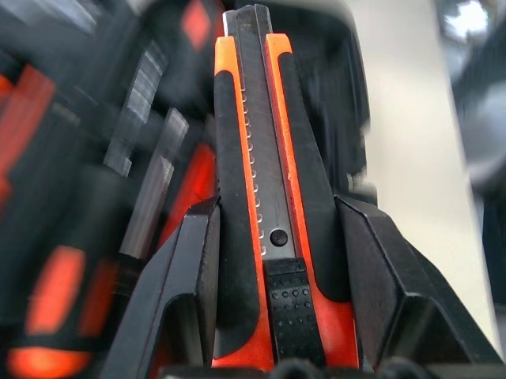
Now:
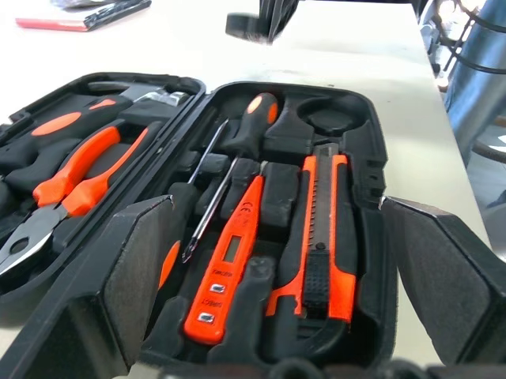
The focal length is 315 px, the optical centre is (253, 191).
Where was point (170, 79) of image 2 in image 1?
out of view
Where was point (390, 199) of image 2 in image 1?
on the gripper
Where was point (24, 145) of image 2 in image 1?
out of view
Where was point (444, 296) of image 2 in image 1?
on the gripper
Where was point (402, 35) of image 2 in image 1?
out of view
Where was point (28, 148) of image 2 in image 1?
out of view
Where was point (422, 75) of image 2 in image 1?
out of view
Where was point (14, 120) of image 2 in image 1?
out of view
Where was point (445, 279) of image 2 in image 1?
on the gripper
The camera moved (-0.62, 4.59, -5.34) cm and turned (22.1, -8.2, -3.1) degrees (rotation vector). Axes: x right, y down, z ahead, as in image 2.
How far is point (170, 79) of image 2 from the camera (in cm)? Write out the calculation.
In image 1: out of view, so can't triangulate
Depth ≈ 30.5 cm
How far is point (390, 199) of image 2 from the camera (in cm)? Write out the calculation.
In image 1: it moves with the camera, so can't triangulate
Depth ≈ 10.3 cm
